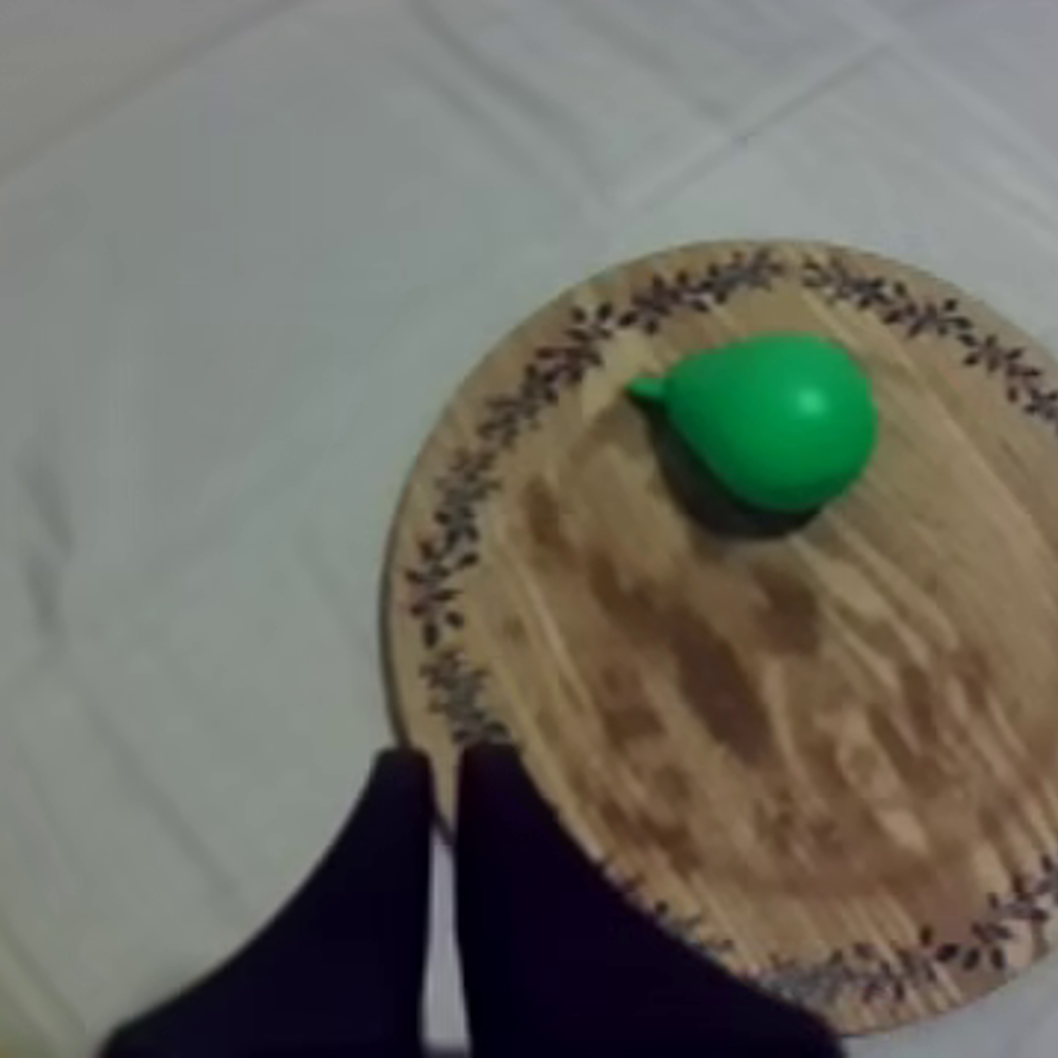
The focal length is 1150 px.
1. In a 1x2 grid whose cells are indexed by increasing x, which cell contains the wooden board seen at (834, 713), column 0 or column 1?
Column 1.
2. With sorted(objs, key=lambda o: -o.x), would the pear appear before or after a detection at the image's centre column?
Before.
